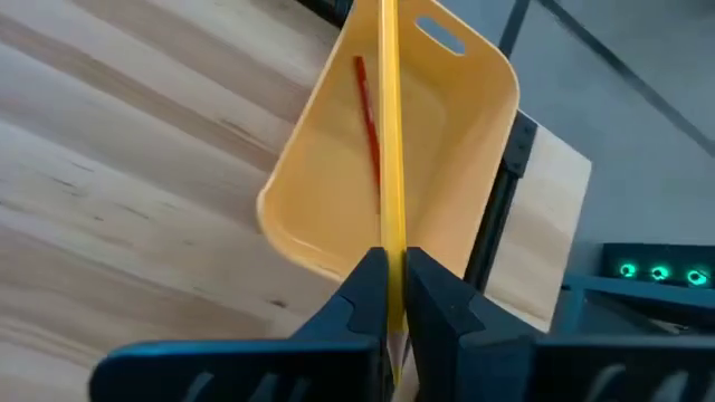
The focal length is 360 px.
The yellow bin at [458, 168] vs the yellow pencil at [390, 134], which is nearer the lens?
the yellow pencil
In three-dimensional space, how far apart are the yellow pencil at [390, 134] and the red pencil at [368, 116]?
21.2 centimetres
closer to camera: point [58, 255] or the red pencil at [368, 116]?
point [58, 255]
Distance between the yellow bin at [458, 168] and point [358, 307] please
26.5 centimetres
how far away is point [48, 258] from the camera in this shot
22.6 centimetres
